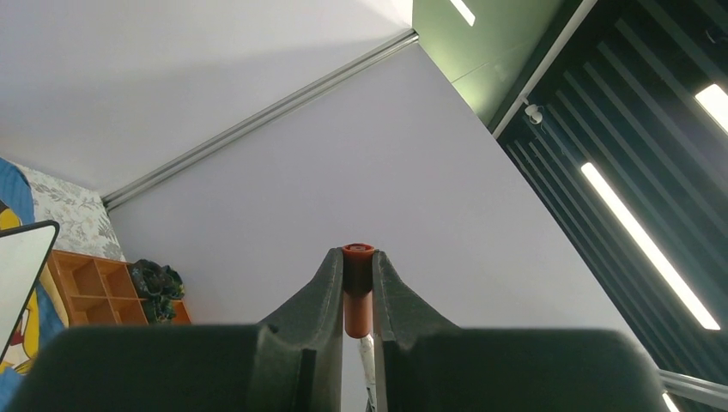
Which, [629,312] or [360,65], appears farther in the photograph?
[629,312]

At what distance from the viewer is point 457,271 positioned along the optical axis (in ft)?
2.92

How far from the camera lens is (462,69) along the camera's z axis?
1.80 meters

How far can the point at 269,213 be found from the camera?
95.7cm

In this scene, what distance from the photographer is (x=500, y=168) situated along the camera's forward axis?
0.93 meters

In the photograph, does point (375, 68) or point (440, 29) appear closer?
point (375, 68)

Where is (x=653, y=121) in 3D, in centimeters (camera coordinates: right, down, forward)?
(142.5, -43.8, 180.5)

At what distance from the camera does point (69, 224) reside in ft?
2.45

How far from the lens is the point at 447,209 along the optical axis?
3.033 feet

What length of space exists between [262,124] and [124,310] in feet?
1.80

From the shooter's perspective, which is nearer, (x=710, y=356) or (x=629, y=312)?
(x=710, y=356)

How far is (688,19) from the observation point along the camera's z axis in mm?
1437

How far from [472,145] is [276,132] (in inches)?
20.52

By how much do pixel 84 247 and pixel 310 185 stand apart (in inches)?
19.91

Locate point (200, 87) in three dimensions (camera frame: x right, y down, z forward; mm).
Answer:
(-361, -266, 801)

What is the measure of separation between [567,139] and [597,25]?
2.622 ft

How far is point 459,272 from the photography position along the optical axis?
2.916 feet

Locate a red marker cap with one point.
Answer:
(358, 287)
